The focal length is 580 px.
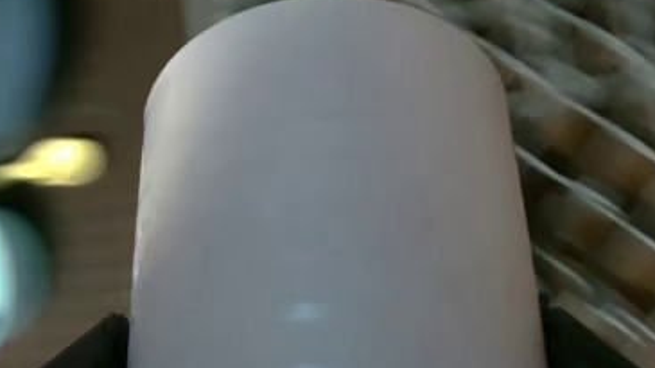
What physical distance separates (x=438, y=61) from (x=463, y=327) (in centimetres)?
3.9

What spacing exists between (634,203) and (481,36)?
0.122 m

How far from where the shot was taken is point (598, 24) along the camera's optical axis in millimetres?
308

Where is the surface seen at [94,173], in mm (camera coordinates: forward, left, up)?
(419, 169, 8)

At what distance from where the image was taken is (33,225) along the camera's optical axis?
436 millimetres

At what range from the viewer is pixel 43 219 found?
0.433m

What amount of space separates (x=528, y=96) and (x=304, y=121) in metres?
0.274

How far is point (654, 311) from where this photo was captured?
1.011 ft

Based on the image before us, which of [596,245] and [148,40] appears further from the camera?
[148,40]

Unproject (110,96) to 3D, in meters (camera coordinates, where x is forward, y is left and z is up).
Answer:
(0.415, 0.156, 0.064)

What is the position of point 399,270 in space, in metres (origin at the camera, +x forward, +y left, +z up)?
(0.073, -0.009, -0.011)

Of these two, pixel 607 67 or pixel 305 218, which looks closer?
pixel 305 218

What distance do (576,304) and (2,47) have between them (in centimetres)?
43.9

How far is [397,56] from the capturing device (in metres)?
0.085

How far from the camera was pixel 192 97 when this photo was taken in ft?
0.292

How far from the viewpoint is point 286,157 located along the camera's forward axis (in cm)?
7.8

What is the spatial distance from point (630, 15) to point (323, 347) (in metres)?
0.303

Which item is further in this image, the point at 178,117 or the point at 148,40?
the point at 148,40

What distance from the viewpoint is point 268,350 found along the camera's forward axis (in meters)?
0.070

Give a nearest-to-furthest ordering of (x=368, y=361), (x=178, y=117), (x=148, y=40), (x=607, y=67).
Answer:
(x=368, y=361) → (x=178, y=117) → (x=607, y=67) → (x=148, y=40)

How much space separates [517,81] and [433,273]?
27.6cm

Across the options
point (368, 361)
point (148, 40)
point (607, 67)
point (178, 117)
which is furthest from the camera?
point (148, 40)

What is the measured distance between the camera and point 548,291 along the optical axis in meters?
0.329
